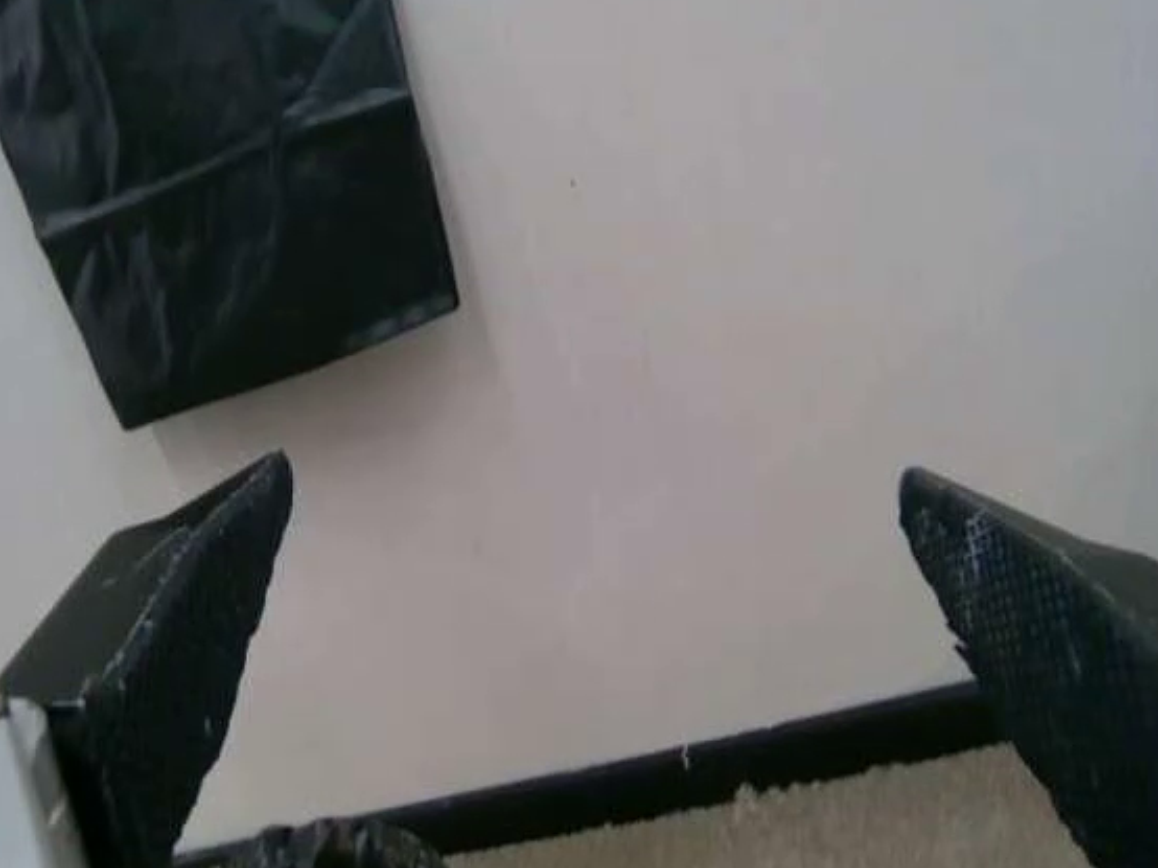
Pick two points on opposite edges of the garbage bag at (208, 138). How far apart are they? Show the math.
Physical size ≈ 29.2 cm
Opposite edges: (26, 198), (403, 75)
Size in the image = √((403 − 26)² + (198 − 75)²) = 397 px
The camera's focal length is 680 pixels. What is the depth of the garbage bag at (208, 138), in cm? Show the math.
Distance = focal length × physical size / size in the image = 680 × 29.2 / 397 = 50.0 cm
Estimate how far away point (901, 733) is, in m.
0.60
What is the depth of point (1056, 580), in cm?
8.4
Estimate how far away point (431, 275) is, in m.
0.48
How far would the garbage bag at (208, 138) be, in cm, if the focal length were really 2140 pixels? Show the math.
Distance = focal length × physical size / size in the image = 2140 × 29.2 / 397 = 157.4 cm
